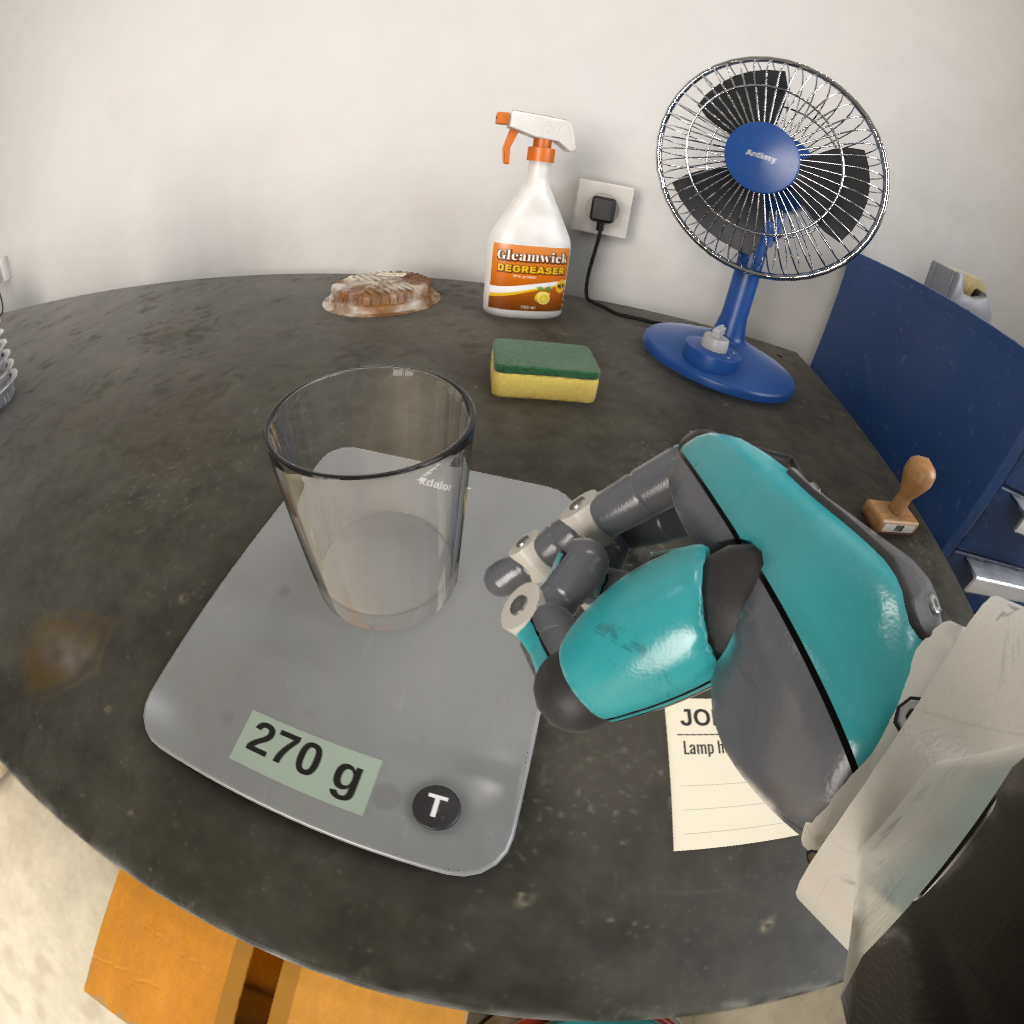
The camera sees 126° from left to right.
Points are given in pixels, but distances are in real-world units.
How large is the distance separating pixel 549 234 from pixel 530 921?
614mm

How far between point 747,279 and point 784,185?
0.140 meters

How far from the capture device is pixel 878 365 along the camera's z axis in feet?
1.592

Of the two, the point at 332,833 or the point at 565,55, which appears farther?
the point at 565,55

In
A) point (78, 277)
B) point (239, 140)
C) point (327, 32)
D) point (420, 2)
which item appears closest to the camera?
point (420, 2)

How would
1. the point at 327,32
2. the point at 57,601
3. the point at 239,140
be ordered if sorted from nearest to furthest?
the point at 57,601 → the point at 327,32 → the point at 239,140

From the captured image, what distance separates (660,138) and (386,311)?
0.402 meters

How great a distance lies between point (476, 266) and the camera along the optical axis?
0.703 metres

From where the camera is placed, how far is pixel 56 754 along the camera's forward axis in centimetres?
12.8

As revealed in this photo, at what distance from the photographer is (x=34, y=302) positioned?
78.6 centimetres

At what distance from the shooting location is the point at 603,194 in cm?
56.4

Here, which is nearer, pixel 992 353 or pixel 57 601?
pixel 57 601

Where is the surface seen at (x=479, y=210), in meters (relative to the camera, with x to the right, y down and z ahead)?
(-0.052, -0.484, 0.637)

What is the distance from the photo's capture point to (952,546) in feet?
1.116

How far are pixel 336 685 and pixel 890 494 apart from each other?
51.5cm

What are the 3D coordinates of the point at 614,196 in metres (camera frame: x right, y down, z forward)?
(0.151, -0.465, 0.564)

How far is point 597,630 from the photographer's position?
0.203 ft

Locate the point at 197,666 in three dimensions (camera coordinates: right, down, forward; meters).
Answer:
(-0.143, 0.070, 0.169)

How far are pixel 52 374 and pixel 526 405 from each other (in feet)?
2.231

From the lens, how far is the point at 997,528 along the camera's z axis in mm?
310

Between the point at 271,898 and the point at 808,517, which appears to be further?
the point at 271,898

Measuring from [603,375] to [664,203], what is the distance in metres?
0.384

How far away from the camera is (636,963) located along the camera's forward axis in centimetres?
11.3
